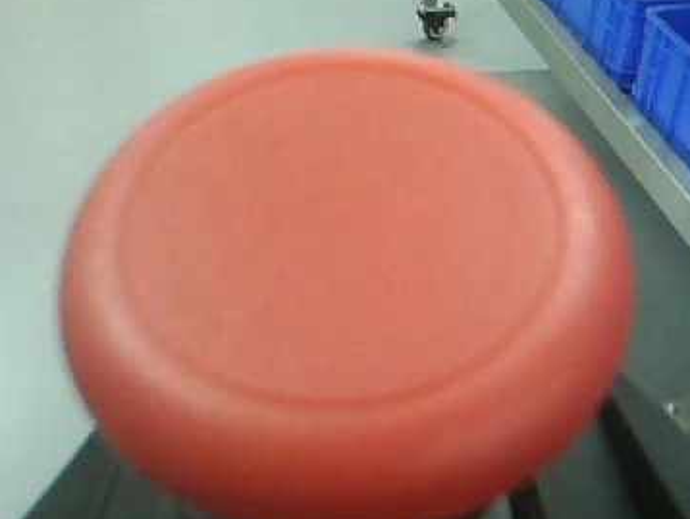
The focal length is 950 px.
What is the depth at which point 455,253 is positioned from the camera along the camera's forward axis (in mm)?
77

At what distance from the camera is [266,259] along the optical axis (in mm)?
77

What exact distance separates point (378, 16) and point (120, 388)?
263.2cm

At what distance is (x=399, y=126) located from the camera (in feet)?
0.28

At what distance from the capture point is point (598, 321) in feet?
0.24

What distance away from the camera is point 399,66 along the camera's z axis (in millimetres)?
89

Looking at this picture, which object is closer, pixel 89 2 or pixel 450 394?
pixel 450 394

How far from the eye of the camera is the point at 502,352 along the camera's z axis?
72mm

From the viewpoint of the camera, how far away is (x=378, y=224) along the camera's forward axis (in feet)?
0.26

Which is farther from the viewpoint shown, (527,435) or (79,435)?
(79,435)

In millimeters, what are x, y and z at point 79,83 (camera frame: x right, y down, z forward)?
(-615, -407, 2199)

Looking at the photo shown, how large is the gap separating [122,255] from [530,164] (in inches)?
1.39

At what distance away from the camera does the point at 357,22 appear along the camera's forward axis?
8.426ft

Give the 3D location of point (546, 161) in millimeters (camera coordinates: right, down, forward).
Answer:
(18, -9, 82)

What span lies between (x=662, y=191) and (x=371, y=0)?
155.5 centimetres

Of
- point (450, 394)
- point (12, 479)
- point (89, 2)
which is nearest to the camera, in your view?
point (450, 394)

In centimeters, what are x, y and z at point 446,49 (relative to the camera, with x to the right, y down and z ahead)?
(26.5, -55.0, 245.3)

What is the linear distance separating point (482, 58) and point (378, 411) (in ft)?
8.02

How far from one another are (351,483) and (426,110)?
0.04 meters

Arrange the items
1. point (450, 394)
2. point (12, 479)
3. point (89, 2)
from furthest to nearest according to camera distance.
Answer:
point (89, 2) > point (12, 479) > point (450, 394)

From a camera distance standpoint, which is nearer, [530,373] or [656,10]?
[530,373]

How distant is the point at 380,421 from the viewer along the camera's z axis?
69mm
